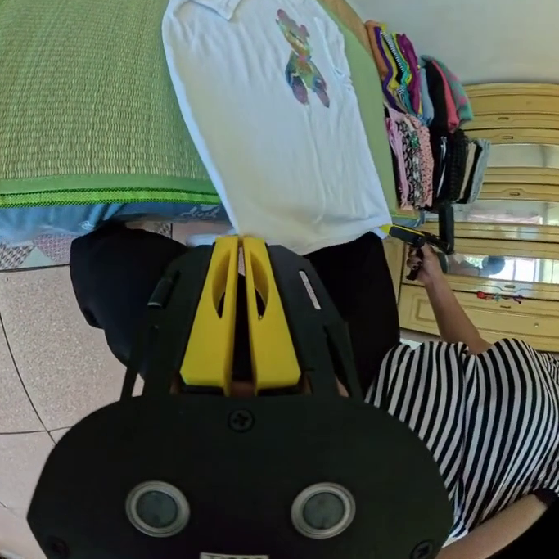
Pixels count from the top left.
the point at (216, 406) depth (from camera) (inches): 2.1
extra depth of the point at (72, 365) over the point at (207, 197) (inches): 15.3
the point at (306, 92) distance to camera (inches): 17.4
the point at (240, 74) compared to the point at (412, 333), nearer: point at (240, 74)
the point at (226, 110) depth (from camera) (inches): 11.6
